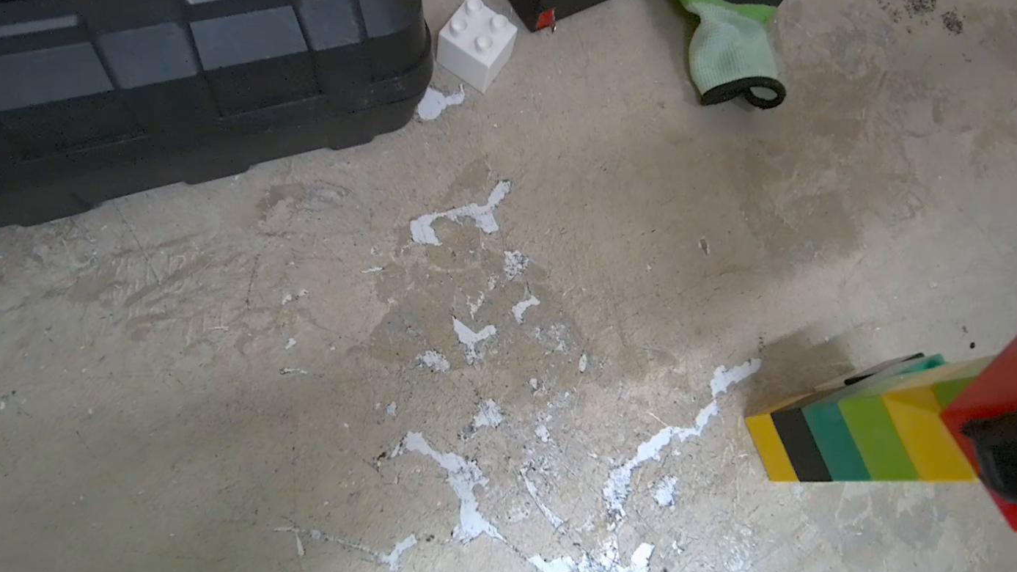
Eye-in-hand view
Operator: With the gripper opened to 5.1 centimeters, will the white brick near x=476, y=52 fit between the fingers? Return a boolean.
Robot: true
Operator: In the actual world, the part-built giraffe near x=862, y=443 is how far from the white brick near x=476, y=52? Answer in a sentence.
Robot: They're about 24.6 centimeters apart.
Operator: Distance from camera: which is greater, the black case near x=62, y=52 or the part-built giraffe near x=862, y=443? Answer in a sentence.
Robot: The part-built giraffe is deeper.
